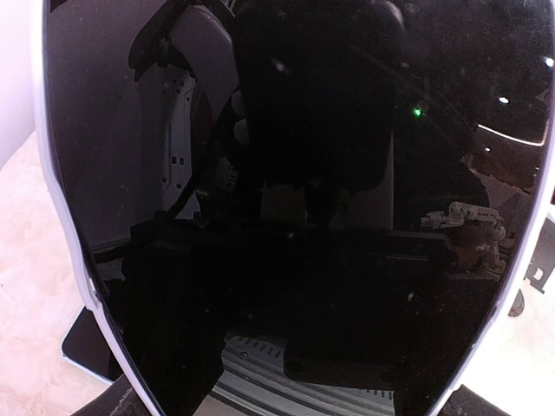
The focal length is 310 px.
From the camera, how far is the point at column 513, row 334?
Somewhere near 13.0 inches.
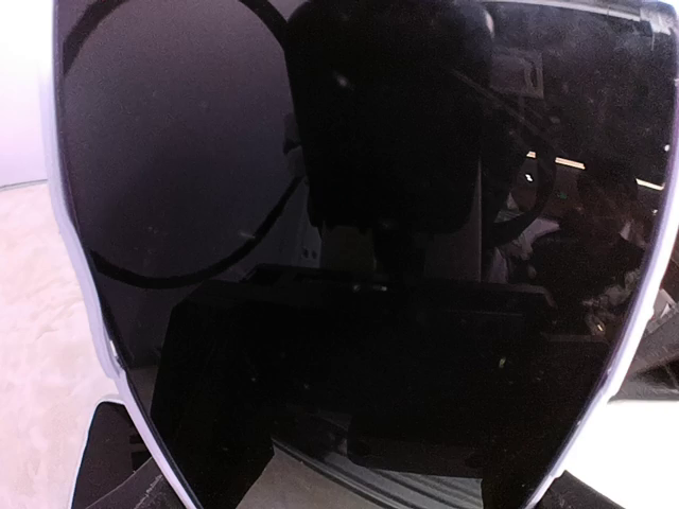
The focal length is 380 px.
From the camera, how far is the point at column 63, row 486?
Somewhere near 7.5 inches.
